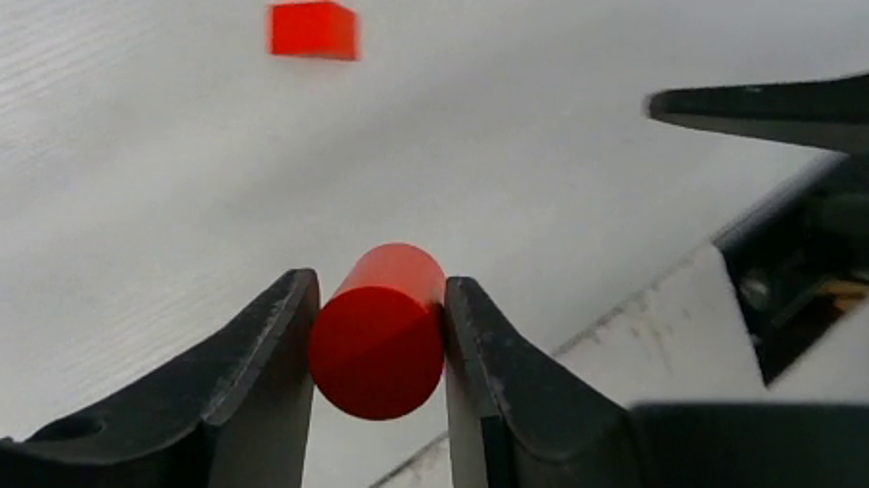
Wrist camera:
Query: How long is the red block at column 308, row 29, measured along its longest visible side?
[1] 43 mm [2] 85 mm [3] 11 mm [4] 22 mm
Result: [1]
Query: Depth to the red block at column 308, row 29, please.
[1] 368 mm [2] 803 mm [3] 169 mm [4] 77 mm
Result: [1]
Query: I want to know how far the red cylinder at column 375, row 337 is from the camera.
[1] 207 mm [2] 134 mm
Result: [2]
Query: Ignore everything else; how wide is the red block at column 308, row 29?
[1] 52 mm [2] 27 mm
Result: [2]
